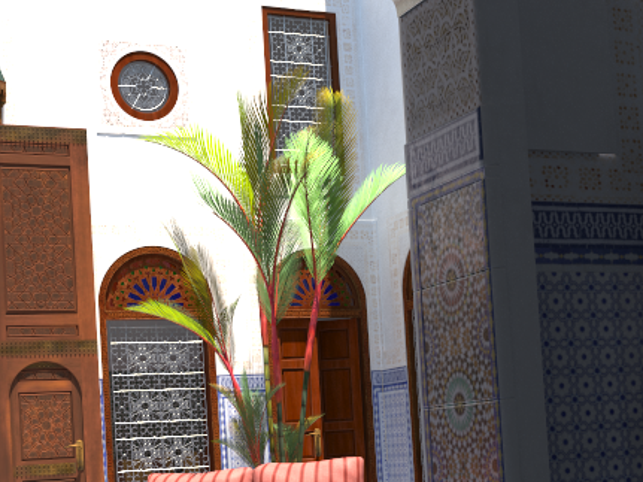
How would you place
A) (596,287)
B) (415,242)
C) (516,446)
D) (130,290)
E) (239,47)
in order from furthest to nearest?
(239,47), (130,290), (596,287), (415,242), (516,446)

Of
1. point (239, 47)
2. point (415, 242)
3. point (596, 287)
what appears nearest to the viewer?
point (415, 242)

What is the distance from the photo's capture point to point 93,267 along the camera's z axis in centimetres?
699

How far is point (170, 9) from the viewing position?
7518mm

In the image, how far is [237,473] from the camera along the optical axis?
20.0 feet

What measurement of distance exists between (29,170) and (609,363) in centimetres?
479

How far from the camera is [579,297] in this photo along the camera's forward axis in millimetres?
2703

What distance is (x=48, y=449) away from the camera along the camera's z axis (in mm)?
6728

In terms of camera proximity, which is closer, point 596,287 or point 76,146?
point 596,287

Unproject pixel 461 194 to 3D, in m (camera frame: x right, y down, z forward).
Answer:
(0.25, -0.08, 2.40)

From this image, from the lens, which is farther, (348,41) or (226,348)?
(348,41)

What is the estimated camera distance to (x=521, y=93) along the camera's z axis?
2.38 m

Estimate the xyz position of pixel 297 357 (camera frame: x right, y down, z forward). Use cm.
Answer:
(-14, 67, 750)

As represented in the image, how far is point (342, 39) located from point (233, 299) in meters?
1.73

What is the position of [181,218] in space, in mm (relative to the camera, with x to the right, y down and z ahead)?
(-776, -115, 7313)

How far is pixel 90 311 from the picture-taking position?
273 inches

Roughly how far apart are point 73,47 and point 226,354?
193 centimetres

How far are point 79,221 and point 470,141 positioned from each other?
16.0ft

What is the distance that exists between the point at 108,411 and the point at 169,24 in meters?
2.19

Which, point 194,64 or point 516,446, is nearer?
point 516,446

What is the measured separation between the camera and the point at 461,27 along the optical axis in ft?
7.95

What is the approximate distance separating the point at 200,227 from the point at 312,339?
3.69ft

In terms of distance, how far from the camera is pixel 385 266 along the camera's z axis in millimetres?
7657
